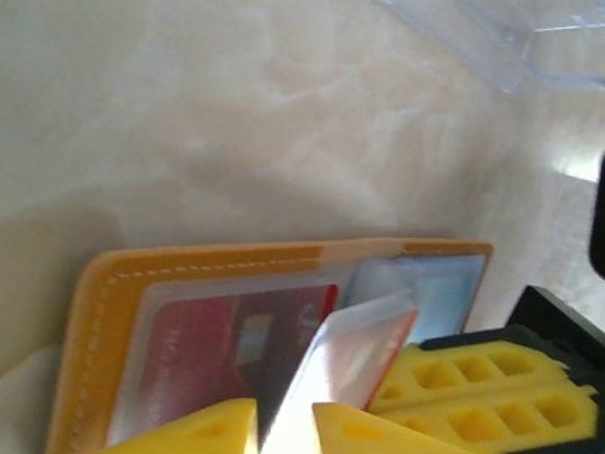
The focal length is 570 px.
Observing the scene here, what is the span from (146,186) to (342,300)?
0.200 ft

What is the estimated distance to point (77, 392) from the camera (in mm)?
87

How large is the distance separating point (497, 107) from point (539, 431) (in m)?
0.10

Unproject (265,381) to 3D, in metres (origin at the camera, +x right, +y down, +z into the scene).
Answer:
(-0.008, 0.033, 0.121)

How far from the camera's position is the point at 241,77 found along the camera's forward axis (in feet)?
0.33

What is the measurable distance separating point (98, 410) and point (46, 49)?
56 mm

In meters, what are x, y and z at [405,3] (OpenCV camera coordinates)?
(0.024, -0.052, 0.132)

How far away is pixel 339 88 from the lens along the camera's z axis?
0.12 m

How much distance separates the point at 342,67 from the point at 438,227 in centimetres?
8.0

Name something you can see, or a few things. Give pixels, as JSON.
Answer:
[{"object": "clear pocket leaf", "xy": [340, 342]}]

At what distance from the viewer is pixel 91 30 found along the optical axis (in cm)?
7.8

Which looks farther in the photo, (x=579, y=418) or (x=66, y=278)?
(x=579, y=418)

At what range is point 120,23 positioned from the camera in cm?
8.1

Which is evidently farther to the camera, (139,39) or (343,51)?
(343,51)

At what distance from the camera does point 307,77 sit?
0.12 meters

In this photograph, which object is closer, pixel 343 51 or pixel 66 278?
pixel 66 278

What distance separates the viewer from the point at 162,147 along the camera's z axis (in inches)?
3.66

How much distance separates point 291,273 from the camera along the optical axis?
0.12 meters
